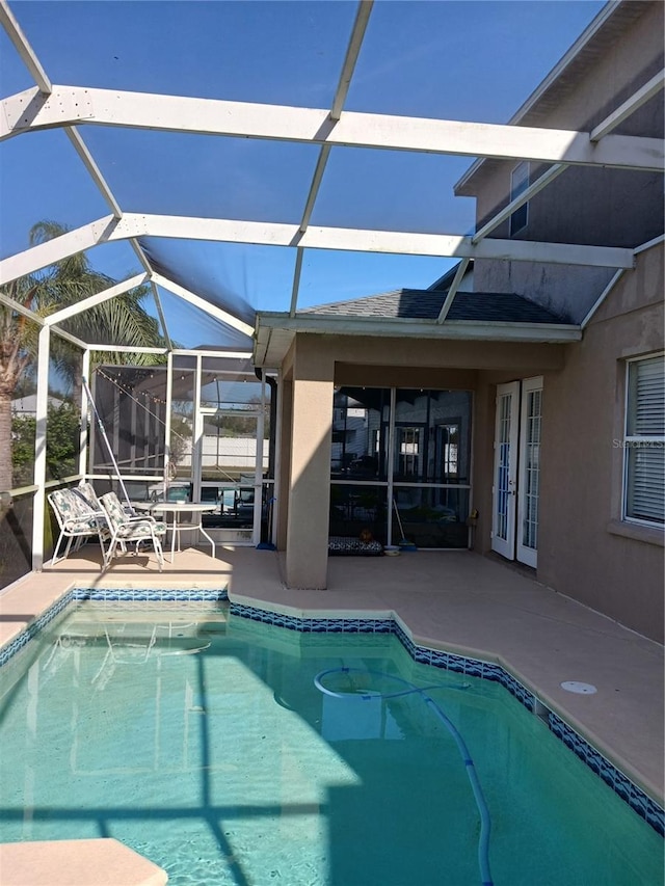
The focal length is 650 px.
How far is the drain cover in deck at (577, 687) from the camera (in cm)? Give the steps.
Endpoints: (561, 685), (597, 691)
True size ≈ 24.7 cm
Apparent size = √((597 − 561)² + (691 − 685)²) = 36 px
Depth = focal length × true size / apparent size = 650 × 24.7 / 36 = 446.0 cm
